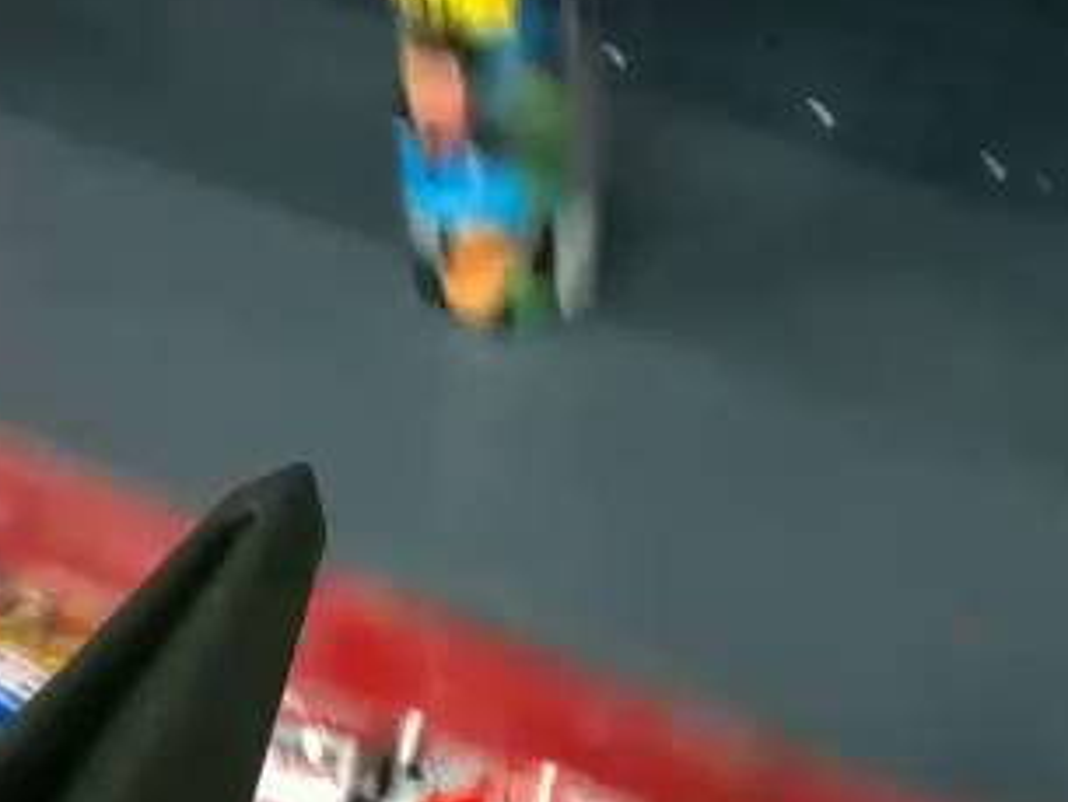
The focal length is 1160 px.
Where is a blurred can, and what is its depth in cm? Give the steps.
Position in the image: (488, 127)
Edge pixels: (399, 127), (601, 113)
Size in the image = sqrt((601 - 399)**2 + (127 - 113)**2) = 202 px
Physical size ~ 6.0 cm
Distance = focal length * physical size / size in the image = 1160 * 6.0 / 202 = 34.5 cm
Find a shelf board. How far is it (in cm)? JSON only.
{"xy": [957, 516], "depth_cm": 37.1}
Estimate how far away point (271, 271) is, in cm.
42.0
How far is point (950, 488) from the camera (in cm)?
37.9
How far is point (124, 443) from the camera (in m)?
0.36
